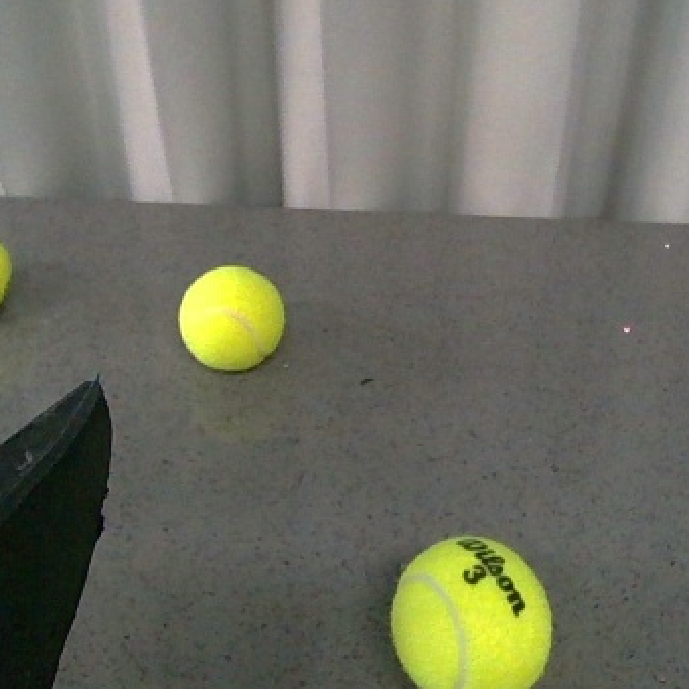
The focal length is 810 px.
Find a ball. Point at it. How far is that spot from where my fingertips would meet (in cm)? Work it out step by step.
Where the fingertips would meet: at (431, 410), depth ≈ 10.0 cm
Ball: at (473, 613), depth ≈ 31.6 cm
Forward = object depth − fingertip depth = 31.6 − 10.0 = 21.6 cm
Right of the fingertips ≈ 3.4 cm
Down from the fingertips ≈ 12.9 cm
Straight-line distance = √(forward² + right² + down²) = √(21.6² + 3.4² + 12.9²) = 25.4 cm
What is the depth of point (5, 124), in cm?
70.4
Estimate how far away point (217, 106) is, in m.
0.700
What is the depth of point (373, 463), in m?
0.464
